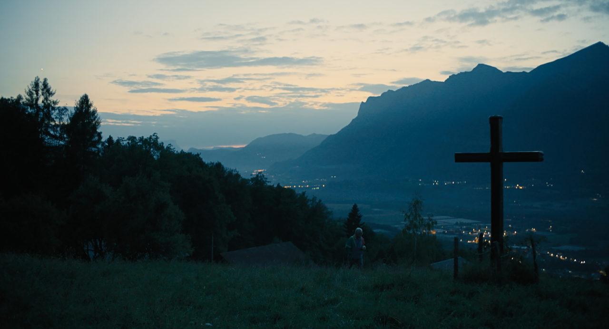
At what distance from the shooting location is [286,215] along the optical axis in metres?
54.4

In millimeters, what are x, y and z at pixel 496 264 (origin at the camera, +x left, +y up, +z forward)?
(-4232, -2197, 9375)

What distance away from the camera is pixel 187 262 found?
14586 millimetres

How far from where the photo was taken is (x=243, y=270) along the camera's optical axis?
1190 cm

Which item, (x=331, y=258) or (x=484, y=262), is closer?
(x=484, y=262)

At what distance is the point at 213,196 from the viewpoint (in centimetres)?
3909

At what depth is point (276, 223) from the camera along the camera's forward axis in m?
54.8

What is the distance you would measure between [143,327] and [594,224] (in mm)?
73742

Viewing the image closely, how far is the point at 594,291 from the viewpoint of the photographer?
8.76 m

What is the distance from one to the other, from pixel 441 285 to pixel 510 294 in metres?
1.31

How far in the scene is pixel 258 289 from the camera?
30.0 ft

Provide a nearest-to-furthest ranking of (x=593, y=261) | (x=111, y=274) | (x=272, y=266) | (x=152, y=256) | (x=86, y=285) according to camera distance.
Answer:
(x=86, y=285) < (x=111, y=274) < (x=272, y=266) < (x=152, y=256) < (x=593, y=261)

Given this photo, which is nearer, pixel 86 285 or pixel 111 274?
pixel 86 285

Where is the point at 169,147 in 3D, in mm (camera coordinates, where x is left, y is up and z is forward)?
(14670, 1831, 46094)

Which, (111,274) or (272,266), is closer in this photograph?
(111,274)

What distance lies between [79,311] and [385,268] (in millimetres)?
7777

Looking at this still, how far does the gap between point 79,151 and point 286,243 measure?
23.8m

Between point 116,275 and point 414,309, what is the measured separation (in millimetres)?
6891

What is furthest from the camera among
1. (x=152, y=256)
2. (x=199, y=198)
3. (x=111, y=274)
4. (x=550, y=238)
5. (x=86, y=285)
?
(x=550, y=238)

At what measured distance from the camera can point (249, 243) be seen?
1940 inches

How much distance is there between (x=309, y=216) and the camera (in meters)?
57.8

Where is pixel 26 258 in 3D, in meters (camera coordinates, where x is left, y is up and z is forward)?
(7.34, -2.50, 11.25)

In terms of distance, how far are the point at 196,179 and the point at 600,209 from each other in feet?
254
